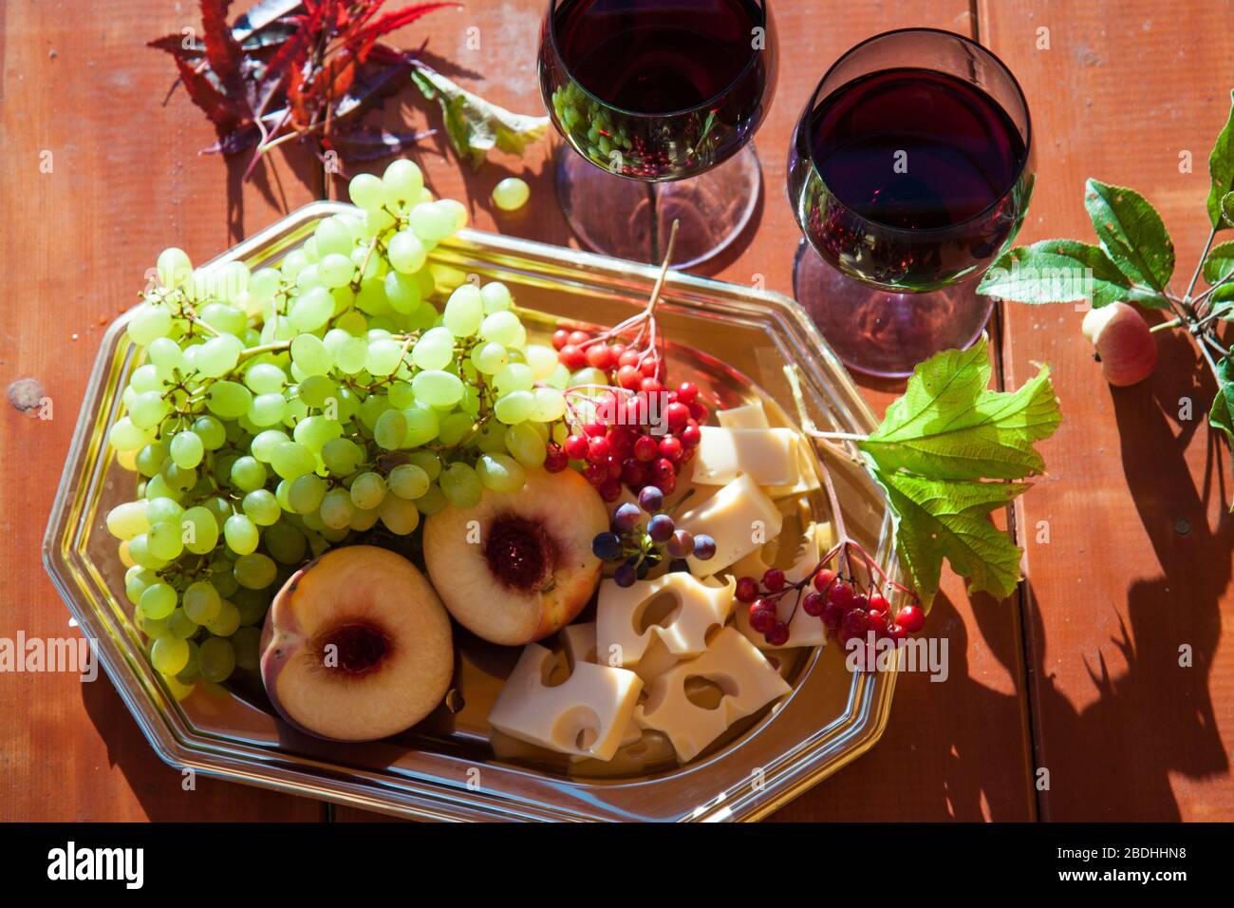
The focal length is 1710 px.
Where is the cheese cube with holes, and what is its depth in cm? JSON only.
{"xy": [567, 706], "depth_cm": 59.9}
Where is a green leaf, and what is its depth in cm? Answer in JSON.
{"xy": [963, 422], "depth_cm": 59.1}
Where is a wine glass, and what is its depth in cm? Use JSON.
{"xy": [907, 194], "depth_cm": 57.5}
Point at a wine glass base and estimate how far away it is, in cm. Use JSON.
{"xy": [658, 206], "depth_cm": 65.8}
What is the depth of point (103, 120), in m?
0.677
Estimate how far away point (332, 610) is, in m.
0.590
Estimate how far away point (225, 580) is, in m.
0.600
